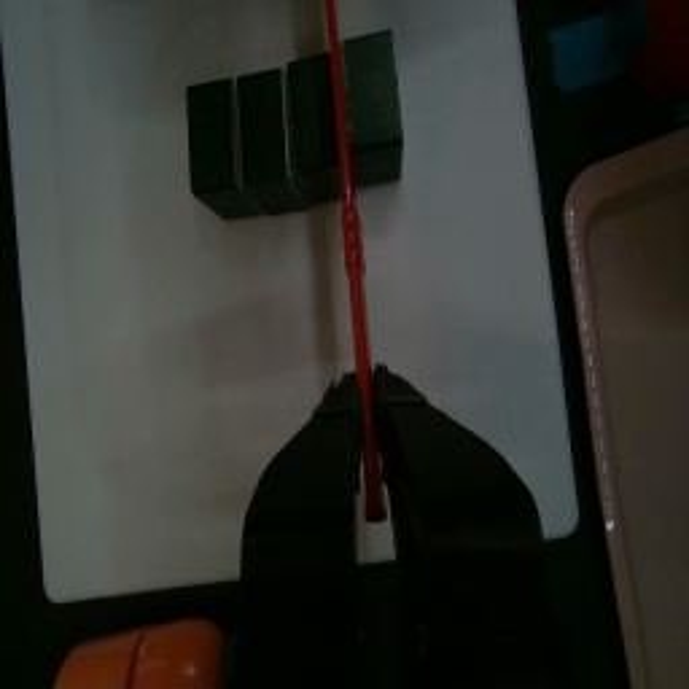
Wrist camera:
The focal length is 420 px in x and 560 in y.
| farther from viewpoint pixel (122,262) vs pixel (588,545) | pixel (122,262) |
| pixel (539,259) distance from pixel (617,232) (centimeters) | 3.8 |
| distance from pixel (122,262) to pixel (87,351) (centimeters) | 4.1 |
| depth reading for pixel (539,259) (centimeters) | 20.6 |
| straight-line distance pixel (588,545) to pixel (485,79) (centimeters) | 17.8 |
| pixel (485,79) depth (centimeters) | 21.3 |
